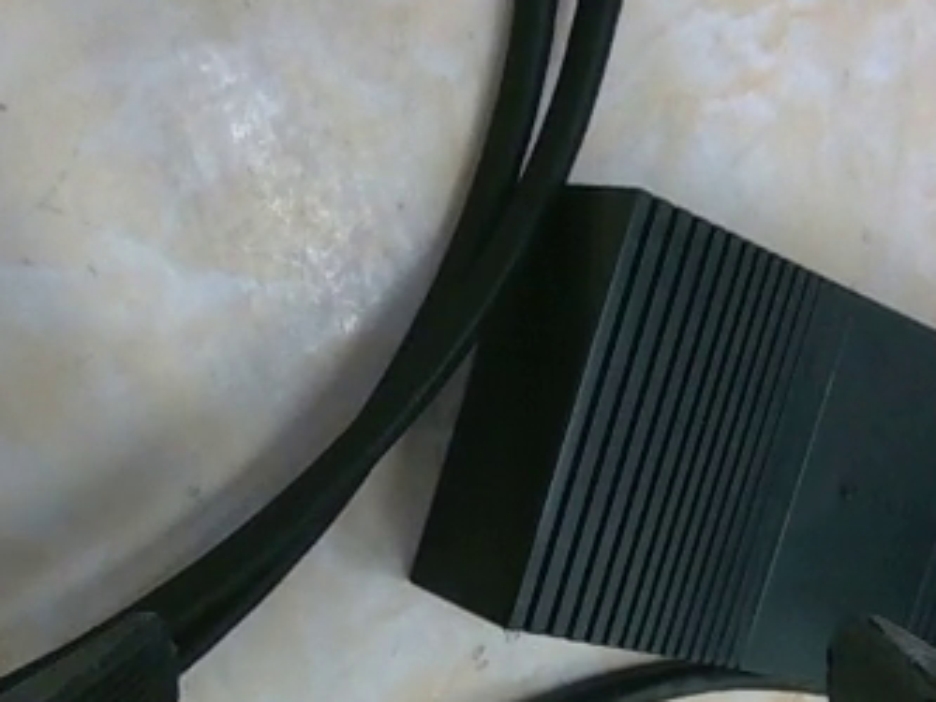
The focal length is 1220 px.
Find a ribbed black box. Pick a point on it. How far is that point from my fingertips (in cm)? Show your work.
Where the fingertips would meet: at (503, 649), depth ≈ 14.9 cm
Ribbed black box: at (751, 464), depth ≈ 19.4 cm
Ahead = object depth - fingertip depth = 19.4 - 14.9 = 4.5 cm
Right of the fingertips ≈ 3.9 cm
Down from the fingertips ≈ -2.4 cm
Distance = √(ahead² + right² + down²) = √(4.5² + 3.9² + (-2.4)²) = 6.4 cm
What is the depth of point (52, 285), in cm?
15.7
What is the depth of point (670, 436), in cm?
18.3
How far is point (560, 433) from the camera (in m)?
0.174
